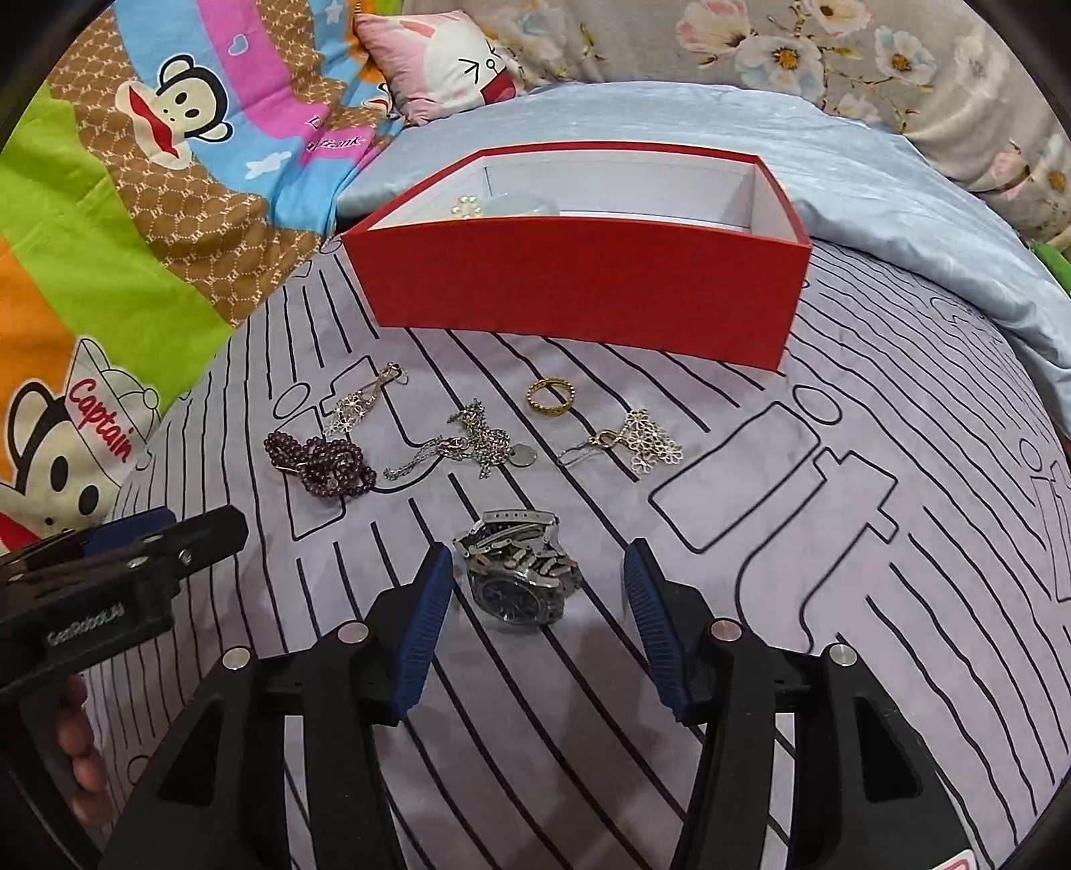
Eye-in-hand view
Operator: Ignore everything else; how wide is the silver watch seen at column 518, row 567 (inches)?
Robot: 1.3 inches
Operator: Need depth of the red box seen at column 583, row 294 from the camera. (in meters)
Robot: 0.176 meters
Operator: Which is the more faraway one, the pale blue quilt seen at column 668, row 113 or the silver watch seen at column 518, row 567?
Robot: The pale blue quilt
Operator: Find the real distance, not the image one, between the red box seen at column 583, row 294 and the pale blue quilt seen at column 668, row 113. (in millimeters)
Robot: 608 millimeters
